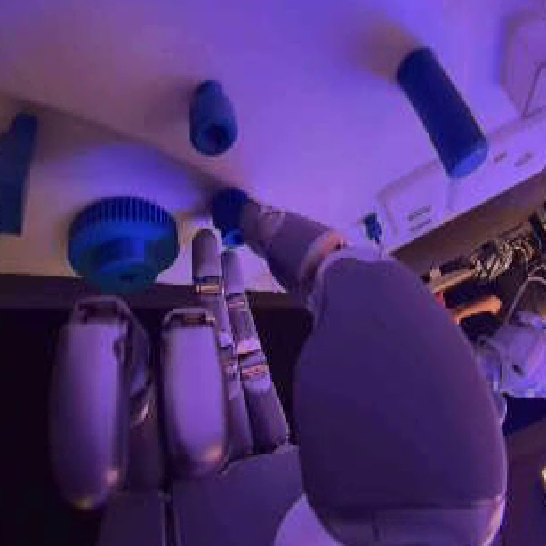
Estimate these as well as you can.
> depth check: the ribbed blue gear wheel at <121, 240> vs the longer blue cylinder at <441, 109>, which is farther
The ribbed blue gear wheel
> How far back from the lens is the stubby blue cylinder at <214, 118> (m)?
0.052 meters
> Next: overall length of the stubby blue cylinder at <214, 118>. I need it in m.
0.018 meters
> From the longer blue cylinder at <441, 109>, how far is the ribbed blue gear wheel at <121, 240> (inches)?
5.3 inches
